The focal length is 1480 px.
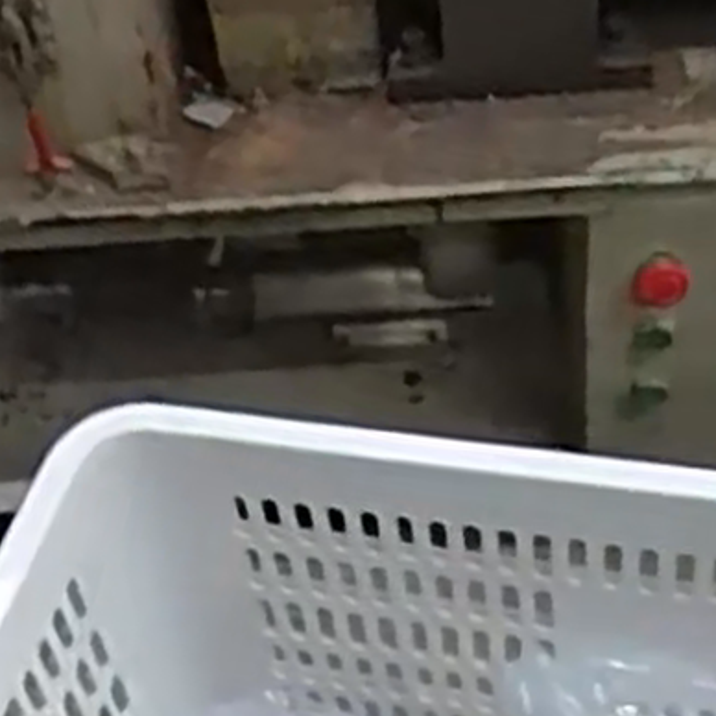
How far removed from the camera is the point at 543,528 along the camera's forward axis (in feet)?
2.207

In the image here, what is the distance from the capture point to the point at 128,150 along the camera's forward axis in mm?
1067

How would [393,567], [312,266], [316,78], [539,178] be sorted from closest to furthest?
[393,567] → [539,178] → [316,78] → [312,266]

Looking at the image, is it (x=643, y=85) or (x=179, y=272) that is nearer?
(x=643, y=85)

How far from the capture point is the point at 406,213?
1.074 m

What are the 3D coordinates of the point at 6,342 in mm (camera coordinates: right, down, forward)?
(-350, -16, 1501)

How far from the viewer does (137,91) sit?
106.4cm

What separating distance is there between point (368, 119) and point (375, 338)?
36.9cm

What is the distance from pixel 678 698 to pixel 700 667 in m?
0.026

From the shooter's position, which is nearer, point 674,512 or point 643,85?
point 674,512

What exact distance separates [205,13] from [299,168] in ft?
0.453

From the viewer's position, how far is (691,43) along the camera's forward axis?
118.4 cm

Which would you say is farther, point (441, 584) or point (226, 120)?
point (226, 120)

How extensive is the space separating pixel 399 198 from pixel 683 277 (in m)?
0.233

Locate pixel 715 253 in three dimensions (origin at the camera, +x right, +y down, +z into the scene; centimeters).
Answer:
(26.8, -7.8, 109.6)

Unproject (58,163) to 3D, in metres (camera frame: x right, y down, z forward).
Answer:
(-0.211, -0.138, 1.059)

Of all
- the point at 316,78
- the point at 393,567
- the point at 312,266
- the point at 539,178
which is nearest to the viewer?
the point at 393,567

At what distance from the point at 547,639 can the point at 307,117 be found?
52.0 cm

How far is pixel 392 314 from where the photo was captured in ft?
4.647

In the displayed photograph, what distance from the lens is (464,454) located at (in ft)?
2.143

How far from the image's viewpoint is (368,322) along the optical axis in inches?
56.30

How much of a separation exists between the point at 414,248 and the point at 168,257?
0.771ft

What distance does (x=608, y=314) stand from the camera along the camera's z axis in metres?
1.160
